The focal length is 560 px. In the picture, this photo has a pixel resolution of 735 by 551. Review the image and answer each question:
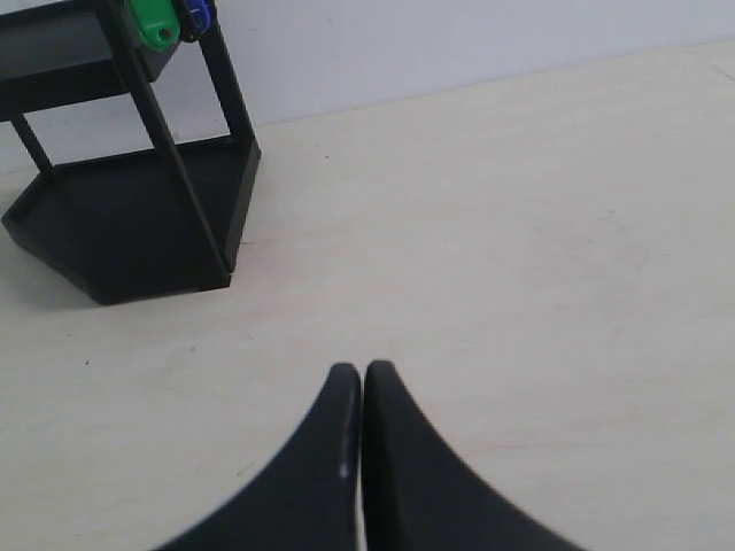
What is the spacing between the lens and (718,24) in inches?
24.18

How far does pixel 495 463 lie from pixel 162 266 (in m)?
0.29

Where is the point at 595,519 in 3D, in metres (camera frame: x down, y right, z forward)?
(0.118, 0.101, 0.252)

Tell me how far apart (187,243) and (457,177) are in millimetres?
235

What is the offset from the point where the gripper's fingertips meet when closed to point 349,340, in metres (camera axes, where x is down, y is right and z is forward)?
(0.026, -0.010, 0.246)

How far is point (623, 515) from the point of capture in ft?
0.82

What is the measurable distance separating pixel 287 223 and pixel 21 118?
1.030ft

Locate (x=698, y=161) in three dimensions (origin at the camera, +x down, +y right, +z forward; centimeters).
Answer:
(-7.1, 26.2, 45.0)

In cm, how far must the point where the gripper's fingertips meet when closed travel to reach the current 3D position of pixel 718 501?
21.5

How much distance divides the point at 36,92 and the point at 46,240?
0.674 feet

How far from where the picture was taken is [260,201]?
527mm

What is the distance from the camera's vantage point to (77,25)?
42.5cm

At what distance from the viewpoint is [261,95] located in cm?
64.5

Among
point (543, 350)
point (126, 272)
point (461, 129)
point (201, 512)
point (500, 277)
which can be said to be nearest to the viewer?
point (201, 512)

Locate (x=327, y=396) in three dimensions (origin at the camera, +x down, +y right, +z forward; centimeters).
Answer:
(2.5, -0.7, 9.8)

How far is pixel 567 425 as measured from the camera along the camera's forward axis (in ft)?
0.95

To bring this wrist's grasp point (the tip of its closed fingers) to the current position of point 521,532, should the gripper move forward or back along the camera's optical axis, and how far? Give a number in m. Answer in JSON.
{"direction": "back", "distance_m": 0.057}

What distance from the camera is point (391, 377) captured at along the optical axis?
0.346 feet

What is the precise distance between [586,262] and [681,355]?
90 mm

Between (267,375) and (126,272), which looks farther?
(126,272)

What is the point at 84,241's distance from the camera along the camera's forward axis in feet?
1.63

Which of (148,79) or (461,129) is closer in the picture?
(148,79)

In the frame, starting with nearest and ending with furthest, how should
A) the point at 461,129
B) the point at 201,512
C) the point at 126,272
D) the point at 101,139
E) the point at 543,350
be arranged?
the point at 201,512, the point at 543,350, the point at 126,272, the point at 461,129, the point at 101,139

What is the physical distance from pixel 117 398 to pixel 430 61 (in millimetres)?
464

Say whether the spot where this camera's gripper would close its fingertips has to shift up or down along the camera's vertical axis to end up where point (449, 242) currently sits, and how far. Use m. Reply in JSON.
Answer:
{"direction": "up", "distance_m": 0.038}

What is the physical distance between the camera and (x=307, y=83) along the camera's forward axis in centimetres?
63.8
